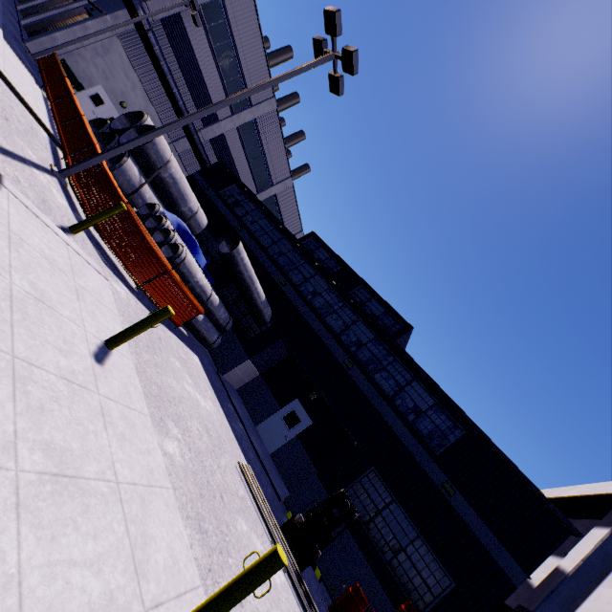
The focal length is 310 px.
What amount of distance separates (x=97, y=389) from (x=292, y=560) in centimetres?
684

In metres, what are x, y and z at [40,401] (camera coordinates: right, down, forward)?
(-2.73, 0.98, 3.15)

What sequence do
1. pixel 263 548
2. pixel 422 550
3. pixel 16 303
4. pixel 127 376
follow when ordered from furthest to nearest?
pixel 422 550, pixel 263 548, pixel 127 376, pixel 16 303

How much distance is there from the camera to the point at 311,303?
16.4 metres

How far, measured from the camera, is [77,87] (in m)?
19.4

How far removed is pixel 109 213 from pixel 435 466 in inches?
525

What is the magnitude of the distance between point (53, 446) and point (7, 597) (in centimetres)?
126

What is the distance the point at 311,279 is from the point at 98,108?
20097mm

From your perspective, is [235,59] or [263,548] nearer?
[263,548]

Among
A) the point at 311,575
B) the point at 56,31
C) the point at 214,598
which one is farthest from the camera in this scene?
the point at 56,31

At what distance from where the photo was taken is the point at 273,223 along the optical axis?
2048cm

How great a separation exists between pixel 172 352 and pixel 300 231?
3325 centimetres

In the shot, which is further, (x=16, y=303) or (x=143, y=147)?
(x=143, y=147)

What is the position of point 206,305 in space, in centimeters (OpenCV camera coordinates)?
(-458, -2, 1402)

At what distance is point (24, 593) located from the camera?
204 centimetres

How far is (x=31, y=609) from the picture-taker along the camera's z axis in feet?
6.65

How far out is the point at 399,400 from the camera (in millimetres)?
13148

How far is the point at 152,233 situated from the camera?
12.8 m

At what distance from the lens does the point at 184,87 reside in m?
23.6

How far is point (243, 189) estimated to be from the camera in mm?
23109

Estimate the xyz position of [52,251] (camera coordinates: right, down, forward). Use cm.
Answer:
(-445, -95, 536)

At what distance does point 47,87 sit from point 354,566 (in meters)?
24.5

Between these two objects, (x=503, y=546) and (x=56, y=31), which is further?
(x=56, y=31)
